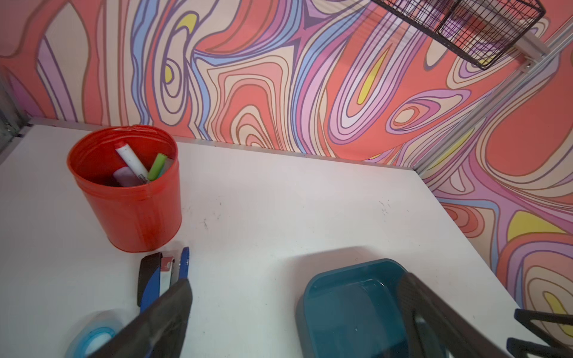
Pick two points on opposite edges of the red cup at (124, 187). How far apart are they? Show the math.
Real size ≈ 17.0 cm
Opposite edges: (120, 127), (130, 252)
Size in pixels = √((130 − 120)² + (252 − 127)²) = 125 px
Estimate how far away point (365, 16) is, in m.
0.427
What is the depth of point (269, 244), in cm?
39.5
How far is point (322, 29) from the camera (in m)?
0.425
